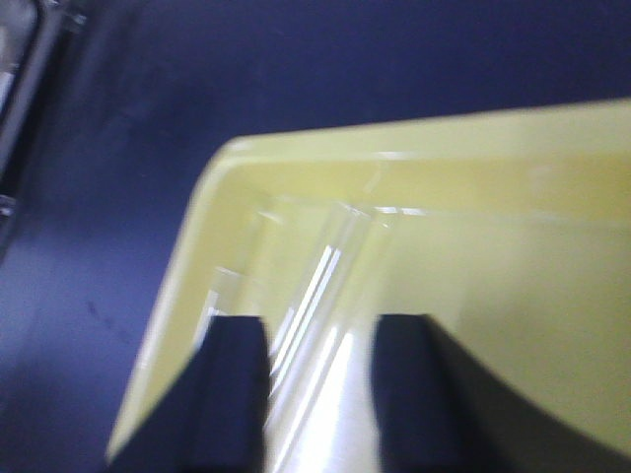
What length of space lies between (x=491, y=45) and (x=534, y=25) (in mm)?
18

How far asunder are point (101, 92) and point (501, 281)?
0.67m

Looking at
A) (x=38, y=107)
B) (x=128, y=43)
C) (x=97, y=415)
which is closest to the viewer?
(x=97, y=415)

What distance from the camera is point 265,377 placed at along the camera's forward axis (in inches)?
3.79

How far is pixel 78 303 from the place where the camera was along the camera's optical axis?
19.38 inches

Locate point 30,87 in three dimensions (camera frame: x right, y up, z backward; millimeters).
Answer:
(-487, 230, -845)

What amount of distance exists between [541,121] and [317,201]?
0.13 metres

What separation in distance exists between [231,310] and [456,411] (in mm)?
215

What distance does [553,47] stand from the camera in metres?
0.18

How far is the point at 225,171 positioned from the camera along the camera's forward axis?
28.0cm

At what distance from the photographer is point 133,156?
19.96 inches

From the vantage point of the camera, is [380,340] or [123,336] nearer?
[380,340]

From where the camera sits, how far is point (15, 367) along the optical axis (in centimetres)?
59.5

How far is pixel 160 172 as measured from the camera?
1.438ft

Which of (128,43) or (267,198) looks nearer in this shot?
(267,198)

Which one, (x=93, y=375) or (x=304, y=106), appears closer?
(x=304, y=106)

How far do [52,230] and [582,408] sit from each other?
674 mm

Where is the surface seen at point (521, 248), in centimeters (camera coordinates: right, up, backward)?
(7.0, -1.0, -16.6)

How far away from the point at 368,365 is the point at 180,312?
0.424ft

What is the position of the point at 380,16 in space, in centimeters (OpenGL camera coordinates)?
(3.6, 11.2, -26.8)

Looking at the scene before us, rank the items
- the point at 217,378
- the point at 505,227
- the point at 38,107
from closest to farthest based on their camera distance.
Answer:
the point at 217,378
the point at 505,227
the point at 38,107

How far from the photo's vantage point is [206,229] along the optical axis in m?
0.28

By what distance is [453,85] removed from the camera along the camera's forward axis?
0.21 m
